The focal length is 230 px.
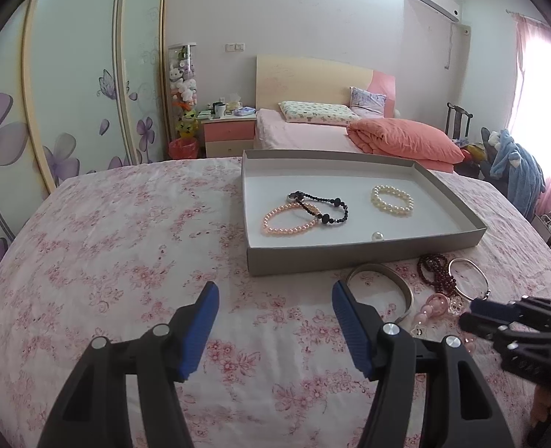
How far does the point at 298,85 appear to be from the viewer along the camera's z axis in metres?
1.833

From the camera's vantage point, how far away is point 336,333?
0.153 metres

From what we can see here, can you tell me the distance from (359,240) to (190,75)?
6.620 ft

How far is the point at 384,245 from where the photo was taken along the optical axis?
0.186 metres

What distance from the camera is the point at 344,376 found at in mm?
125

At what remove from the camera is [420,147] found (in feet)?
3.464

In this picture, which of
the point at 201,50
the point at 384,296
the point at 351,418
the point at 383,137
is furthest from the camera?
the point at 201,50

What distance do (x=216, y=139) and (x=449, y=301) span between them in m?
1.941

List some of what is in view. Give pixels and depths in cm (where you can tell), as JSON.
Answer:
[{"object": "pink pearl bracelet", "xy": [288, 222]}, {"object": "white pearl bracelet", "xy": [392, 201]}, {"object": "nightstand", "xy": [227, 131], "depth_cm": 176.4}, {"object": "grey tray", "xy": [366, 253], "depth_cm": 19.0}, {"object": "loose pearl", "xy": [377, 236]}, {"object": "black bead bracelet", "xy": [323, 209]}]

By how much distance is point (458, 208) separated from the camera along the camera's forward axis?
270mm

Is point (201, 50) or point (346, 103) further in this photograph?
point (346, 103)

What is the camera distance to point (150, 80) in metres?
1.361

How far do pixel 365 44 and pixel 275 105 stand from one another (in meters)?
1.193

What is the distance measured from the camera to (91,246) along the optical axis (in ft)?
0.663

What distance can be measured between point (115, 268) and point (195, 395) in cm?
14.7

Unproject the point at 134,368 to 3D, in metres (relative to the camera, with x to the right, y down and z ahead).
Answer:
(-0.050, 0.050, 0.056)

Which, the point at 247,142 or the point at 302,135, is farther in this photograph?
the point at 247,142

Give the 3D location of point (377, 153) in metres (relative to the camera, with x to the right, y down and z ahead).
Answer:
(0.583, -0.410, 1.170)
